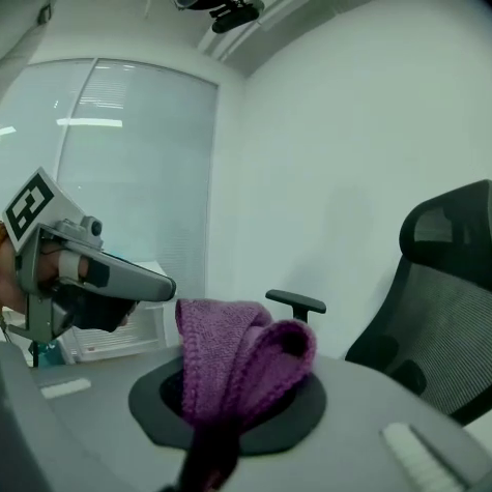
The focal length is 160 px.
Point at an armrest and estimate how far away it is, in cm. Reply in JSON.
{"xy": [296, 302], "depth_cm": 57.1}
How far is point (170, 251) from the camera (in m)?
1.190
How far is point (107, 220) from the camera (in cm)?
89.0
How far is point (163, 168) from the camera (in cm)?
100.0
